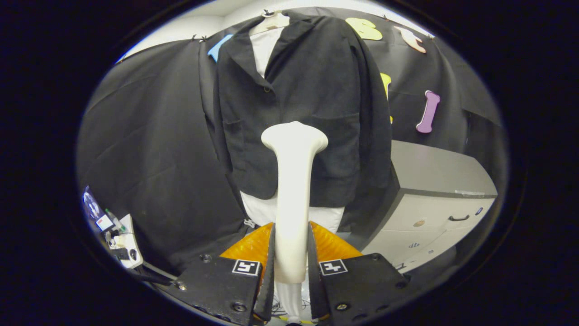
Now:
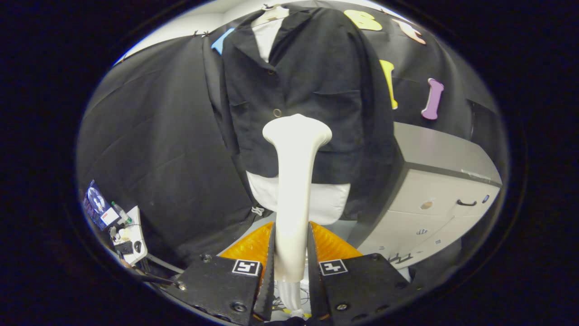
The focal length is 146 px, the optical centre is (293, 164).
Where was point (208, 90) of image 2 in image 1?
[202, 100]
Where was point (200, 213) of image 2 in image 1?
[192, 224]
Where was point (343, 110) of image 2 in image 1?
[340, 136]
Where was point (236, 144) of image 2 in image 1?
[229, 162]
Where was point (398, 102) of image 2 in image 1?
[393, 117]
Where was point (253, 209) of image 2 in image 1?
[245, 221]
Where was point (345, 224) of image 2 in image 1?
[341, 234]
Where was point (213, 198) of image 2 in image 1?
[205, 210]
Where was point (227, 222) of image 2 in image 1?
[219, 233]
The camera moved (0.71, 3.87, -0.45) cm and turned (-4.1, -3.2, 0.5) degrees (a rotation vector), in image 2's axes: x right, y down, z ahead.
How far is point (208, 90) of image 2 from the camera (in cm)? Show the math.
In image 1: (202, 100)
Lens distortion: too large to triangulate
Depth by eye ≈ 78.5 cm
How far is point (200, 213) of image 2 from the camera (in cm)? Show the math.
In image 1: (192, 224)
Lens distortion: too large to triangulate
Depth by eye ≈ 92.7 cm
